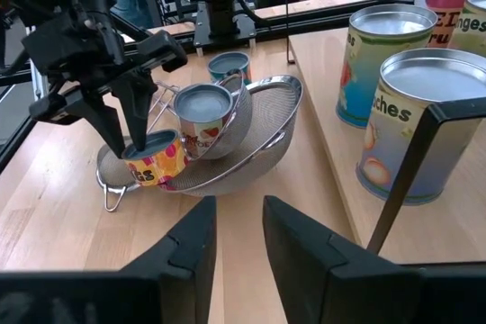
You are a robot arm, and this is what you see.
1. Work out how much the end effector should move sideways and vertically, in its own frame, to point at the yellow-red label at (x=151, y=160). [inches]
Shift 3.0 in left and 1.6 in down.
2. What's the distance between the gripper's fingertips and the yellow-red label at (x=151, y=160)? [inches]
About 7.6 in straight-line.
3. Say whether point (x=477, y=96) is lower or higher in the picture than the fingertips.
In the picture, point (x=477, y=96) appears higher than the fingertips.
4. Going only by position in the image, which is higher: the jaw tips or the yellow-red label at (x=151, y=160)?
The yellow-red label at (x=151, y=160) is higher in the image.
